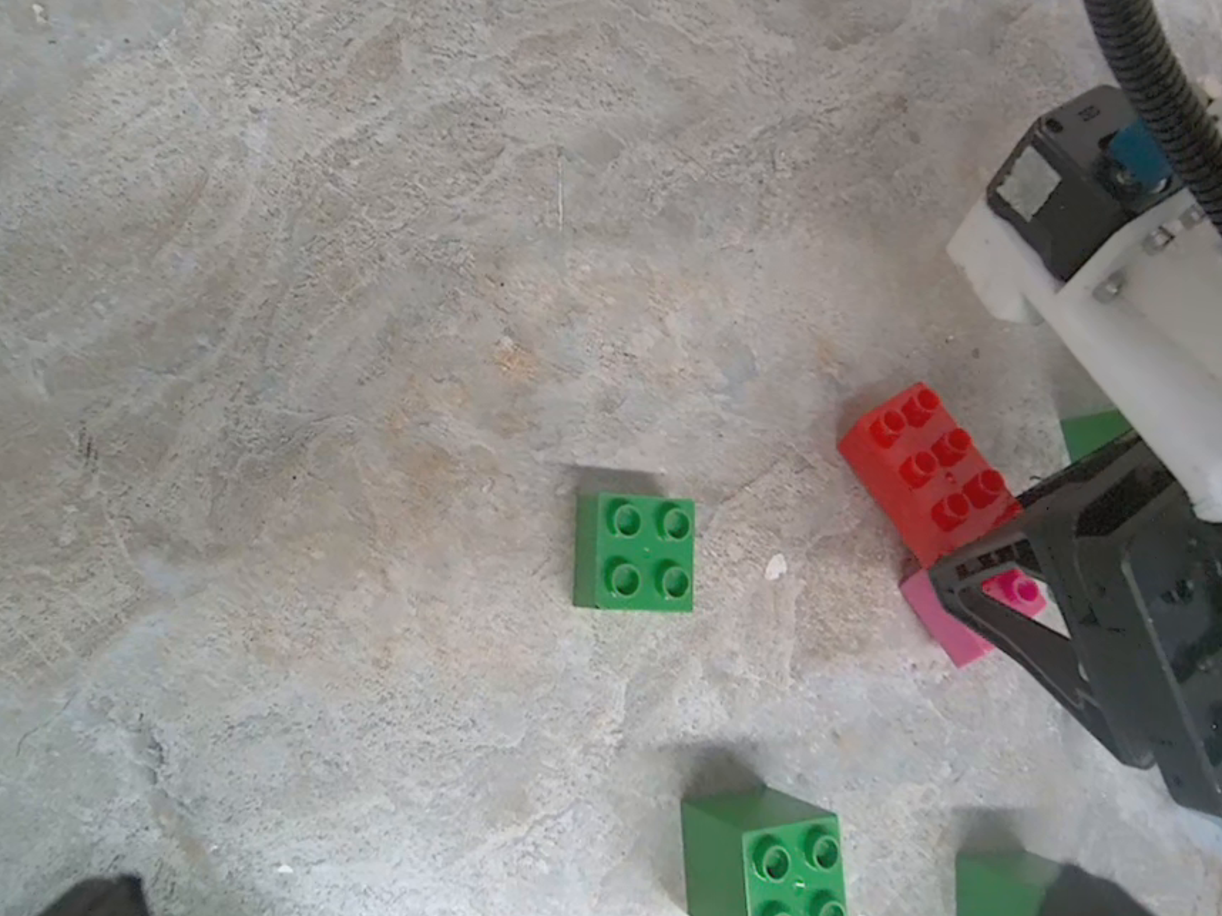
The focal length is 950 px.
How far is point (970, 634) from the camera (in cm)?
32.4
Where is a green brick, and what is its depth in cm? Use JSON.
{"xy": [764, 849], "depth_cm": 26.6}
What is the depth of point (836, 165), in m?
0.343
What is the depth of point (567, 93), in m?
0.311
